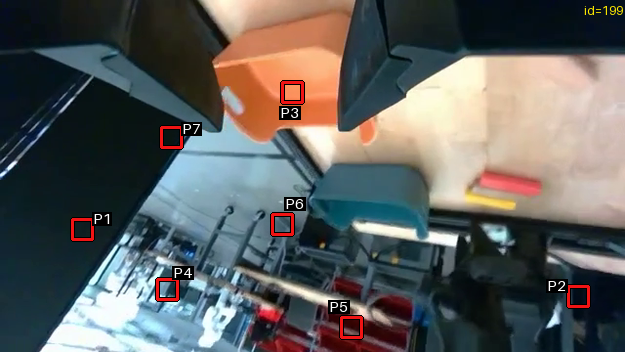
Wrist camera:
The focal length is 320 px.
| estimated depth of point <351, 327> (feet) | 12.0 |
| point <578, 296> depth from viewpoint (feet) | 7.3 |
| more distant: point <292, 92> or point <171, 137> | point <171, 137> |
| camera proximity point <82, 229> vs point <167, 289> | point <82, 229> |
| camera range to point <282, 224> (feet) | 13.0 |
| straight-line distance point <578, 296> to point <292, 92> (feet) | 9.2 |
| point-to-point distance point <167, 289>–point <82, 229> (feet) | 14.8 |
